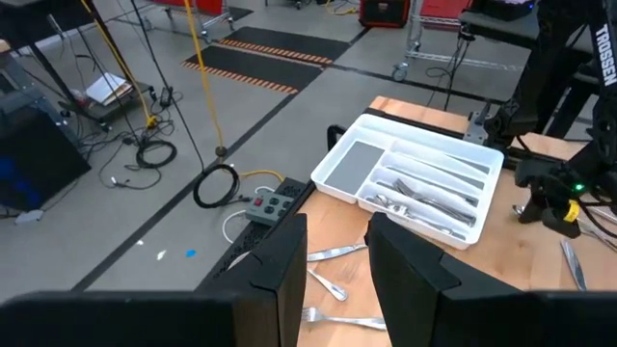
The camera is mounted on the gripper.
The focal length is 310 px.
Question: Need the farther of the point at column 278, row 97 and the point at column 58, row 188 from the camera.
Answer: the point at column 278, row 97

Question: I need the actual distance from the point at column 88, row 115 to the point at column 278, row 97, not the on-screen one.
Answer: approximately 1.54 m

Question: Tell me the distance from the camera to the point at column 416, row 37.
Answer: approximately 2.81 m

